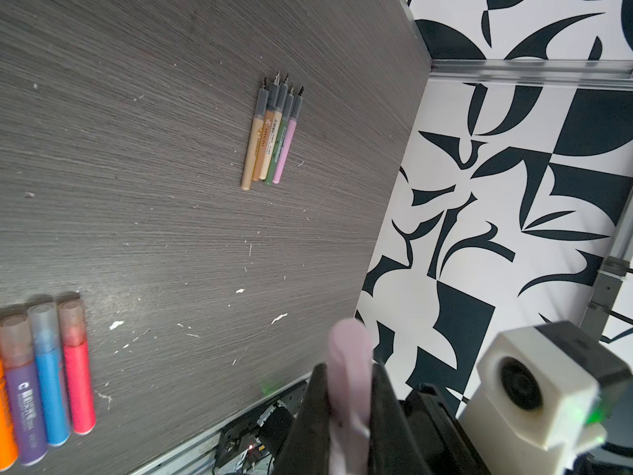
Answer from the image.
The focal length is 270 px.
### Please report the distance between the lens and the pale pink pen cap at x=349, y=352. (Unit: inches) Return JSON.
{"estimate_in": 2.7}

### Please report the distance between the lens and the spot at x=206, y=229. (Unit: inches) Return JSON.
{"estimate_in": 13.0}

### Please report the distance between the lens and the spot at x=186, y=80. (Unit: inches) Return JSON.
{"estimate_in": 10.4}

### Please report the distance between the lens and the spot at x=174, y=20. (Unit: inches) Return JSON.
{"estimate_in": 9.5}

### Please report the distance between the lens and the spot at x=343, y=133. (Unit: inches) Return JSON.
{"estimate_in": 17.7}

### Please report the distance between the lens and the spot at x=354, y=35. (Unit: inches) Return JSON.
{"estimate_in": 15.7}

